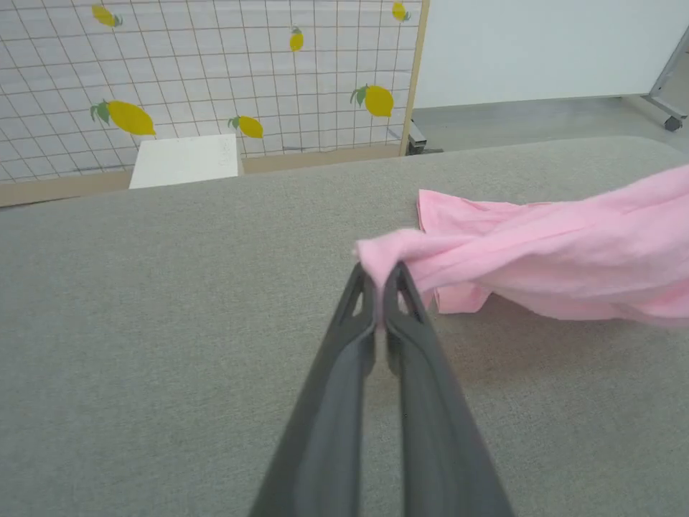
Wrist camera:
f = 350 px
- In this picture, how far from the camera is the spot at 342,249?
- Roughly 0.351 m.
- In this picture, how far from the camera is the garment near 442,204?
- Roughly 0.388 m.
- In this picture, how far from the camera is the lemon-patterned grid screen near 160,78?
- Roughly 0.747 m.
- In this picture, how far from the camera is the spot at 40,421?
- Roughly 0.251 m.
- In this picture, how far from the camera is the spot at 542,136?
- Roughly 1.193 m.
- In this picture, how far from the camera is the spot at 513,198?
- Roughly 0.414 m.
